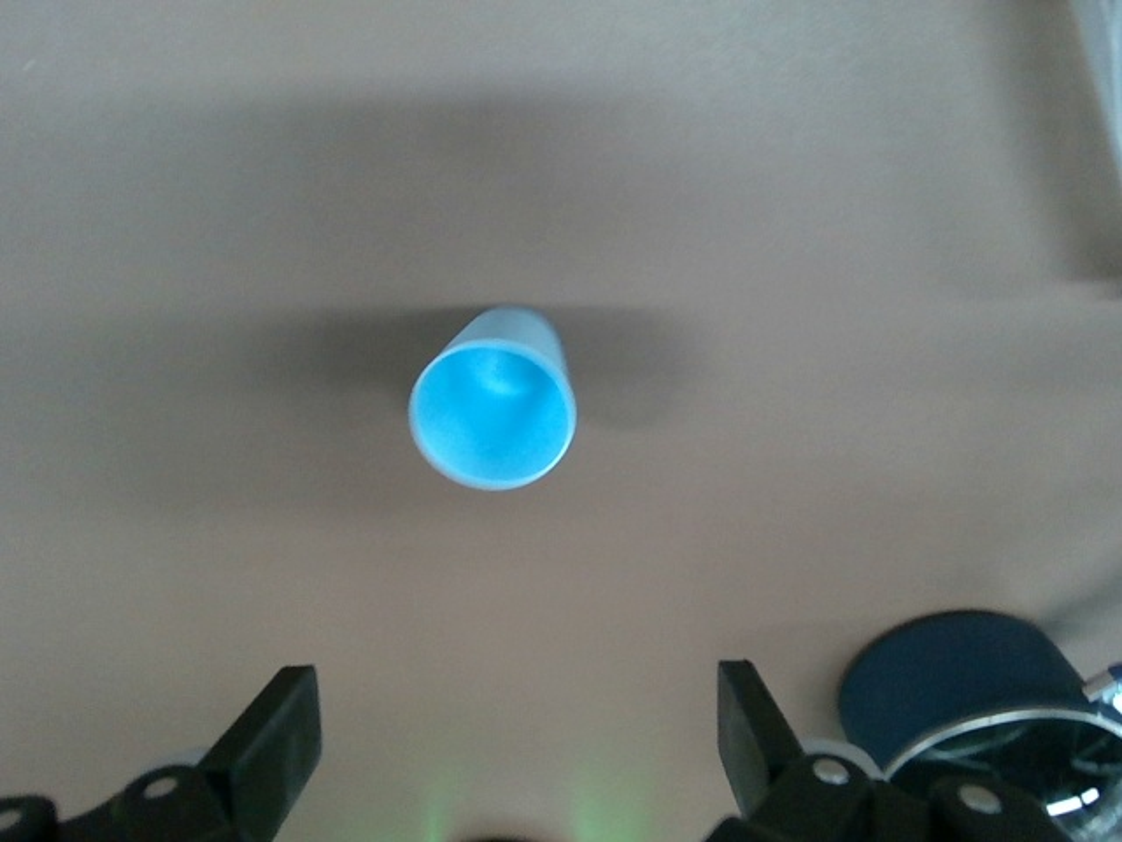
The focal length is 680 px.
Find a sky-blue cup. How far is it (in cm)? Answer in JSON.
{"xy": [493, 423], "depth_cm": 37.8}
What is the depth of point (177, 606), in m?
0.49
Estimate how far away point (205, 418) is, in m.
0.42
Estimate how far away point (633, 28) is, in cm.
31.1
